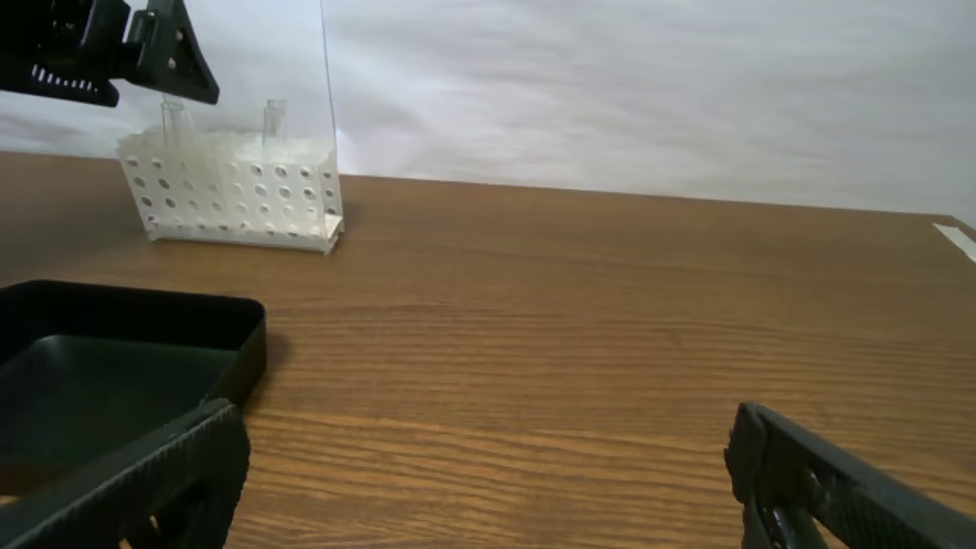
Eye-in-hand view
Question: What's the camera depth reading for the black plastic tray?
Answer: 0.333 m

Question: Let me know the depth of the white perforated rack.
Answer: 0.442 m

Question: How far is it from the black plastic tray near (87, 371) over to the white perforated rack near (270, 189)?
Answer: 0.194 m

